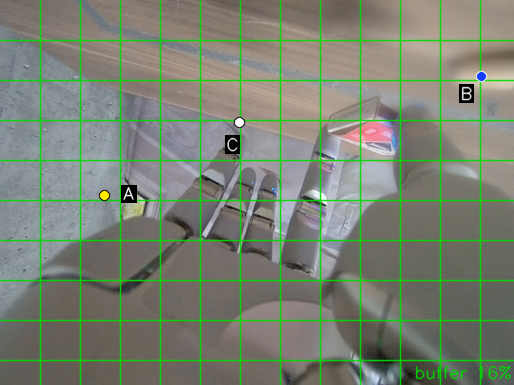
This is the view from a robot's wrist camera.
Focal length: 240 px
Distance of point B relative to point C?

around 41.0 centimetres

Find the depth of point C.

around 51.7 centimetres

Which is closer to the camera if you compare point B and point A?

point B

